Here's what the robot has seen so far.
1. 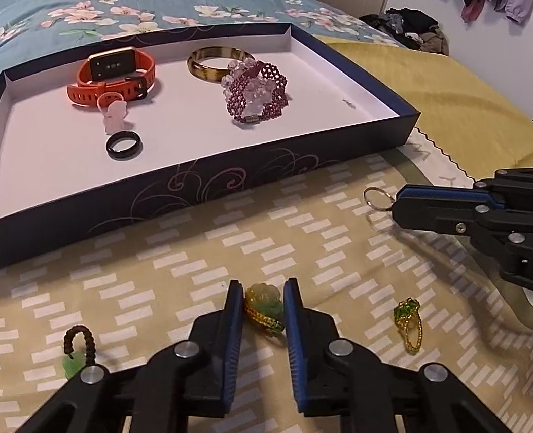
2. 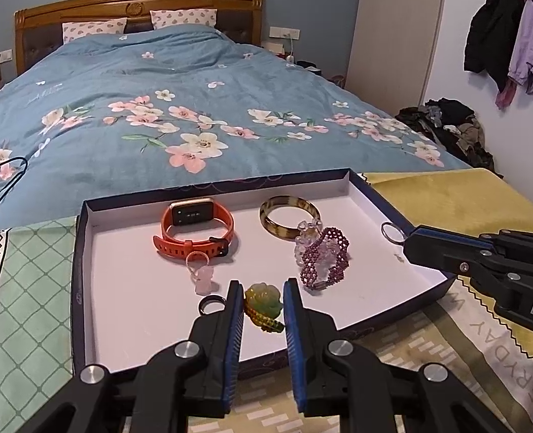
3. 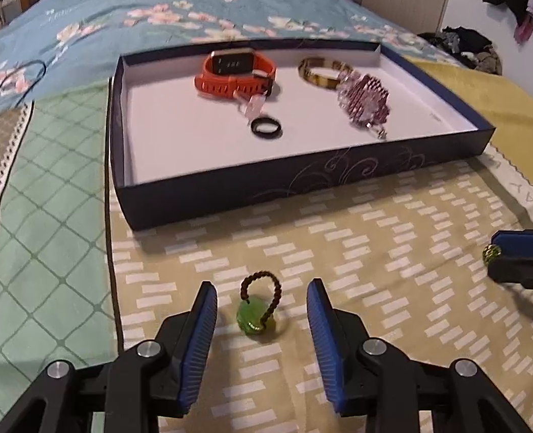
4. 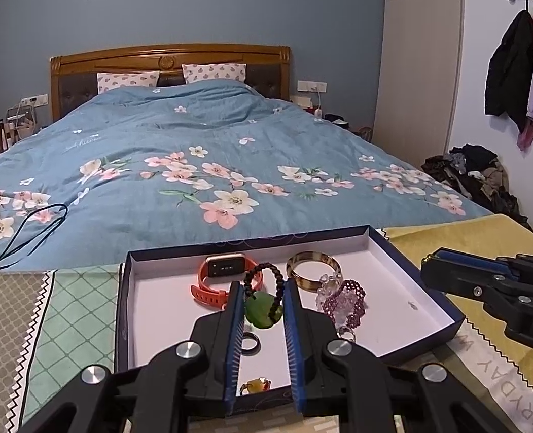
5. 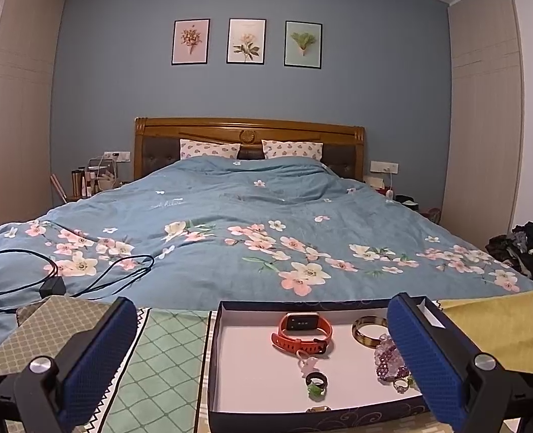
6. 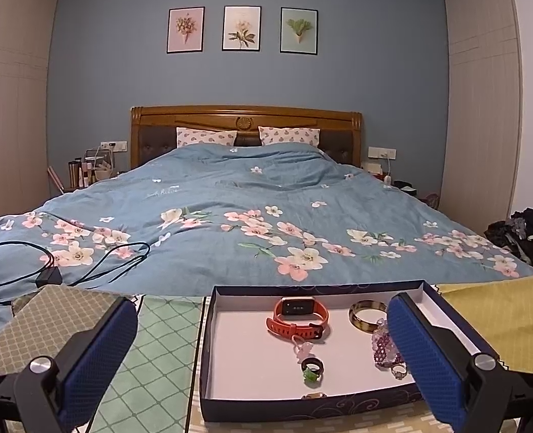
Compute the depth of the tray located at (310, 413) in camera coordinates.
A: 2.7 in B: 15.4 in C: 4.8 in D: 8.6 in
D
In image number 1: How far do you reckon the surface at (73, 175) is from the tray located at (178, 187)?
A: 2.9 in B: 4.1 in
A
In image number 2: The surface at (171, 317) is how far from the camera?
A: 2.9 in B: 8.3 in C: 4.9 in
B
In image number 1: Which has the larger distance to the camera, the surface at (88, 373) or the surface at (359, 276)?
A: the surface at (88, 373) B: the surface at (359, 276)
B
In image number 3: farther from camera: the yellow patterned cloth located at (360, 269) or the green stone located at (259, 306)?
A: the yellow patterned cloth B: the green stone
A
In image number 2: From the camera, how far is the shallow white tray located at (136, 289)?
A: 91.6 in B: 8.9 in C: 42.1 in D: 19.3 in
B
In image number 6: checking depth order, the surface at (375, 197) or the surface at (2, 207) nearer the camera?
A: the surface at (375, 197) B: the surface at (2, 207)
A
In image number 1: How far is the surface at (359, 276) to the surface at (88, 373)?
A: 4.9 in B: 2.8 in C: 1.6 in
A
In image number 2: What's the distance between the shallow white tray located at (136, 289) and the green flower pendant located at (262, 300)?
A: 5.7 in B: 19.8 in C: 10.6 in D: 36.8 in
A
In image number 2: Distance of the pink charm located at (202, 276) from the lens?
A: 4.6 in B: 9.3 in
B
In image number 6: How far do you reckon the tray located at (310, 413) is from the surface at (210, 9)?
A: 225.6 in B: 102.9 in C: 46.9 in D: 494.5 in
B
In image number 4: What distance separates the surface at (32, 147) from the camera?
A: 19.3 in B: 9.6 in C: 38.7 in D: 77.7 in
C
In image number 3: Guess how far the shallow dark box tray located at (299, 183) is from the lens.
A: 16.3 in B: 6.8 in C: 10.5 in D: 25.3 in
B
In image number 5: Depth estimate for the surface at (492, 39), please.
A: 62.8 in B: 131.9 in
A
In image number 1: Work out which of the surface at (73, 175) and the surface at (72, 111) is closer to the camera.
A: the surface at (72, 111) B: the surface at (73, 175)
B
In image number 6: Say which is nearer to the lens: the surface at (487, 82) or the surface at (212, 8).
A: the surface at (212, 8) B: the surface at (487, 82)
B
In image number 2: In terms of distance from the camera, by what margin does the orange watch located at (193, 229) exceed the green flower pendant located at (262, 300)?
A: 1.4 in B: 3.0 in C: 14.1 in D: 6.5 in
D
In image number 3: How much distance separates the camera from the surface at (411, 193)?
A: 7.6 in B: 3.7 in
A
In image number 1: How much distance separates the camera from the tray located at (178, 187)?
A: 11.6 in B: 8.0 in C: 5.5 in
C
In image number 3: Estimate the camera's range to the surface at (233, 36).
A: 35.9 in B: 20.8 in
B
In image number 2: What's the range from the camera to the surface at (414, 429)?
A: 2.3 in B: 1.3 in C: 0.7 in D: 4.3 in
A
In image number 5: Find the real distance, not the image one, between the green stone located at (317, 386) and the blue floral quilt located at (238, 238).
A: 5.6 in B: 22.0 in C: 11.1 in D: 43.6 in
B
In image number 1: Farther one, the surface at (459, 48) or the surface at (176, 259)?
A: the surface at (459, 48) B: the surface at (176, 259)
A
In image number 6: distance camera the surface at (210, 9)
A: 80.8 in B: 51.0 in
A
